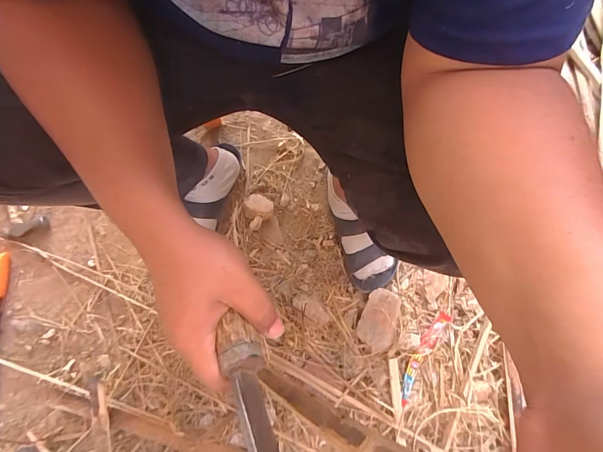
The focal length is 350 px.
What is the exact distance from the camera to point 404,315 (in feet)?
2.216

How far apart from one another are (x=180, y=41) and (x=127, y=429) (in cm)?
63.3

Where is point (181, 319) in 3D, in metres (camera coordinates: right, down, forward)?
(-0.085, 0.067, 0.259)

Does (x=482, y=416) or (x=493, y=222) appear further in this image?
(x=482, y=416)

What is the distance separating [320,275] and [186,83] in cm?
43.2

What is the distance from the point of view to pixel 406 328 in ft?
2.186

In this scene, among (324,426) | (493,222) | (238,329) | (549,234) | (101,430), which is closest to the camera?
(549,234)

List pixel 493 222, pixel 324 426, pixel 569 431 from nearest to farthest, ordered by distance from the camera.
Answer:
pixel 569 431, pixel 493 222, pixel 324 426

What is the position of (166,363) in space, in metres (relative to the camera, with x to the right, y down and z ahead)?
(-0.248, 0.253, 0.674)

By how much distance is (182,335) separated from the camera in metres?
0.257

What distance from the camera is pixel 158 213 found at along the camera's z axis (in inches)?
10.54

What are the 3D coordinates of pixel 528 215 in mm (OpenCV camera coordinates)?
(109, -5, 164)

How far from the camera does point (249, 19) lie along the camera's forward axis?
29.5 cm

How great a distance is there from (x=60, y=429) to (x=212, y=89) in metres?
0.674

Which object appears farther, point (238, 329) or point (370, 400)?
point (370, 400)

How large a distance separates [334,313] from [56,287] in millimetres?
529

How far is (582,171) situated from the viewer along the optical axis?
0.578 ft

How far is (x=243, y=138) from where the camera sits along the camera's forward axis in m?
0.754

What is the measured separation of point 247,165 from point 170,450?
1.802 ft

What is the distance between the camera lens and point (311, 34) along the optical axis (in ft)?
0.971

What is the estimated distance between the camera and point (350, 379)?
2.141ft

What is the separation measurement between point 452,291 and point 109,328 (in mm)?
663

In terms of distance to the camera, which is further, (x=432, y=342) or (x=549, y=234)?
(x=432, y=342)
